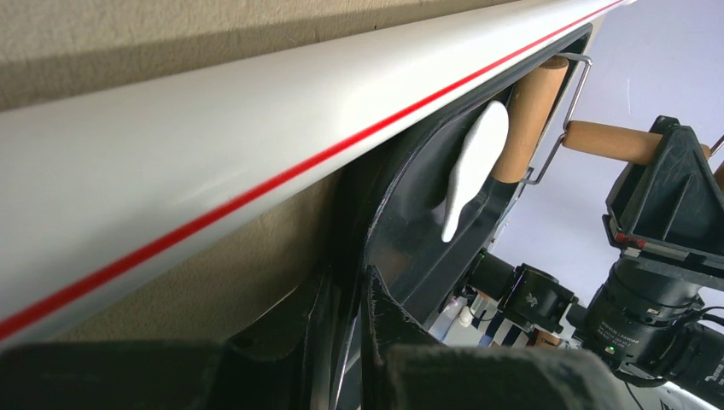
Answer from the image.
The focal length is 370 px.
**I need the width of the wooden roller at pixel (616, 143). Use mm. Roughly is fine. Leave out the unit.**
22

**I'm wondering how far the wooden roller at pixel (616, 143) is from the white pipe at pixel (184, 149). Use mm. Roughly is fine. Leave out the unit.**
297

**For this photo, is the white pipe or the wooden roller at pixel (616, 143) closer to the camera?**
white pipe

